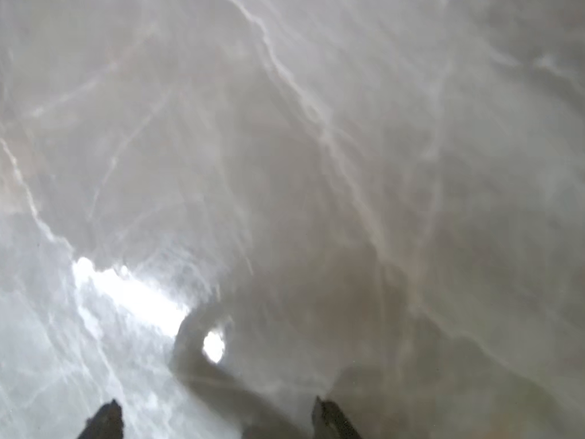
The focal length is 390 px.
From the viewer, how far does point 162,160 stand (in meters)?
0.102

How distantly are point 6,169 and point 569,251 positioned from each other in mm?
150

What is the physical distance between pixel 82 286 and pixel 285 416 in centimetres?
6.9

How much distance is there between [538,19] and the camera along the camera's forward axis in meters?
0.091

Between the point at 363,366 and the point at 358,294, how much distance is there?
0.017 meters

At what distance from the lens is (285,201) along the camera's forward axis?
101mm

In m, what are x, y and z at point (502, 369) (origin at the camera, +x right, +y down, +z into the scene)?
(0.046, 0.032, 0.101)

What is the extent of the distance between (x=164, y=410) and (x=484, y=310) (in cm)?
8.8

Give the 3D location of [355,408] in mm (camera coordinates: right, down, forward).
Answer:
(15, 45, 106)

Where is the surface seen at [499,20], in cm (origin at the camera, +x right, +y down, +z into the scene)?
(4.3, -4.0, 9.2)

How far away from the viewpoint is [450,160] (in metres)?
0.096

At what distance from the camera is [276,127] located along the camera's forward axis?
98 millimetres

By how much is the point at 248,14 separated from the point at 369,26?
2.9cm

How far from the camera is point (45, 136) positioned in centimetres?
10.4

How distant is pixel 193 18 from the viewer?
0.096 m

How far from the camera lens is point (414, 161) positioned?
9.7 cm

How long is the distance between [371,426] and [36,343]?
0.337ft

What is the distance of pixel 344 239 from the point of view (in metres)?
0.101
